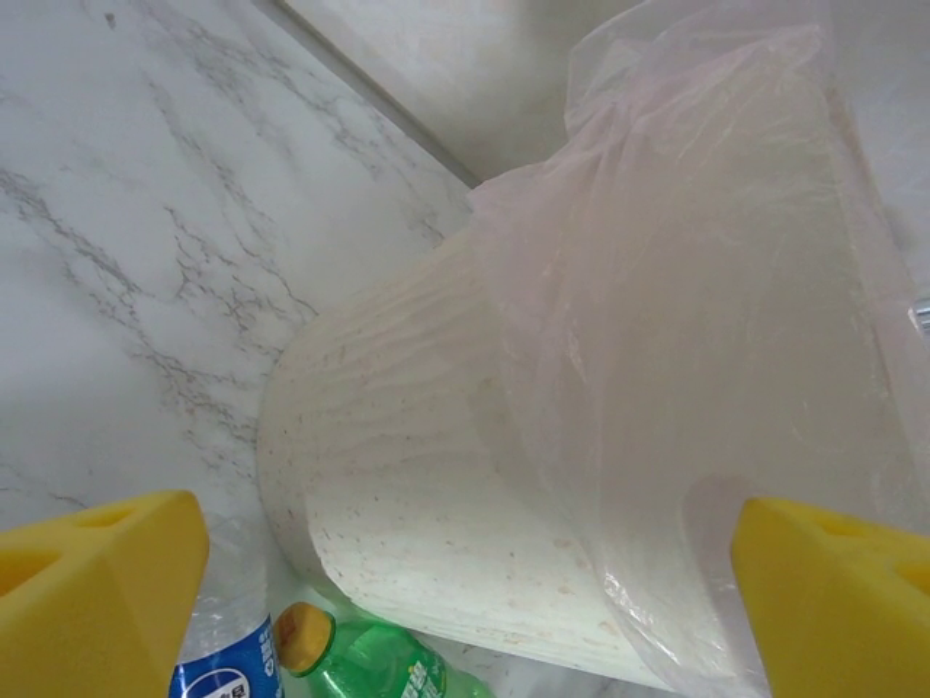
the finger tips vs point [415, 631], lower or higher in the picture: higher
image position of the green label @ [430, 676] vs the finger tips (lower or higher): lower
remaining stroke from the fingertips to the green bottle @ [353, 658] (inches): 4.2
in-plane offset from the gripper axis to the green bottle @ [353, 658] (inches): left: 2.4 / down: 8.5
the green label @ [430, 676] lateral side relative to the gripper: left
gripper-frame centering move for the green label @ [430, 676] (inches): left: 0.8 / down: 9.3
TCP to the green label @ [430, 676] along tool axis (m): 0.111
